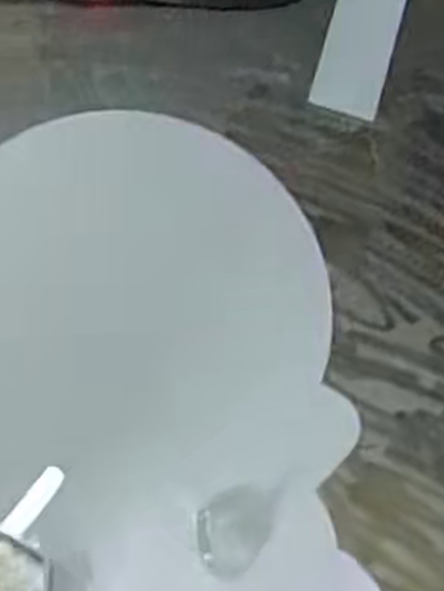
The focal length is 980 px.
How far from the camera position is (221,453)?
2.174 ft

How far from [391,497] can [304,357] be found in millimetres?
106

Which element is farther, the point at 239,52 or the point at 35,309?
the point at 239,52

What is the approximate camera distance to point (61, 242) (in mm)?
677

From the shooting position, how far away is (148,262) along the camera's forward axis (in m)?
0.682

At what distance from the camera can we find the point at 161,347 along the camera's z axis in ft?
2.211

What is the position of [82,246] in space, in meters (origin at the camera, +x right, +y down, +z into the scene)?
(-0.097, -0.034, 0.678)

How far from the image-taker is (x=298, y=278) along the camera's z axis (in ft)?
2.255

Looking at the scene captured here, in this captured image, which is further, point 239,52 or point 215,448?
point 239,52

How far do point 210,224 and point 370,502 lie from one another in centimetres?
21.4

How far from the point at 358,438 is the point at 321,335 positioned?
2.85 inches

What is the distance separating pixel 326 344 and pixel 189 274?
4.11 inches

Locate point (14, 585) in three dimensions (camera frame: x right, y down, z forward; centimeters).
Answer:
(-12.9, 18.0, 60.4)

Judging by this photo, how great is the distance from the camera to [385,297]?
27.86 inches

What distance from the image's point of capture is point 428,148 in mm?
752

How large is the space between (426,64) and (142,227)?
0.260m

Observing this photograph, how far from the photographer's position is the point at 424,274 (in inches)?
28.33

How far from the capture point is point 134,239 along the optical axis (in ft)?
2.241

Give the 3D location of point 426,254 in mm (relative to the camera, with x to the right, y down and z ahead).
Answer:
(145, -30, 727)

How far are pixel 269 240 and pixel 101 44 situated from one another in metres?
0.201
